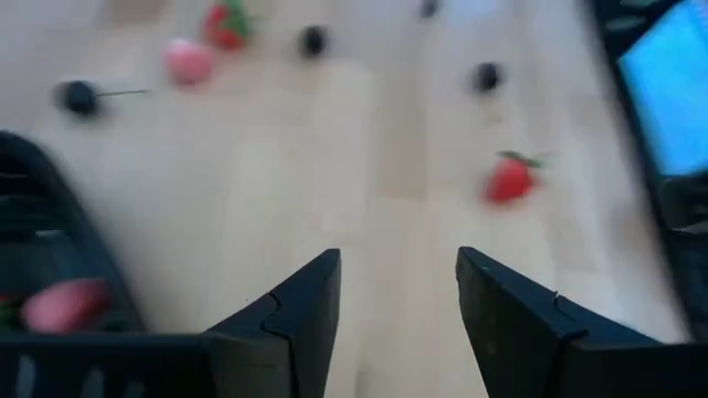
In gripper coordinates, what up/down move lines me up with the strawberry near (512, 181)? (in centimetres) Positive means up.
-2.0
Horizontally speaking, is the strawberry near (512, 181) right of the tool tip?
yep
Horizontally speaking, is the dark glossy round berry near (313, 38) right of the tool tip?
nope
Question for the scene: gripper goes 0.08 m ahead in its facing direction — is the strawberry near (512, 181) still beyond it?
yep
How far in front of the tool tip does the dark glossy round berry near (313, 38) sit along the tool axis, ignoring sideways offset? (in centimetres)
23.5
